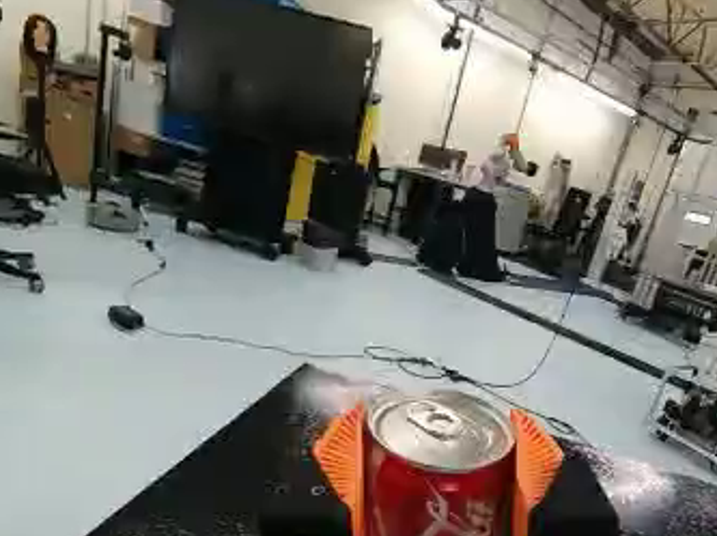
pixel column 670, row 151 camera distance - 643.0 cm
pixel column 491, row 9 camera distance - 691.1 cm
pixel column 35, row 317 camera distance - 243.1 cm
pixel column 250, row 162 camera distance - 441.1 cm
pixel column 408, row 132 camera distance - 719.4 cm
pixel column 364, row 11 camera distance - 649.5 cm
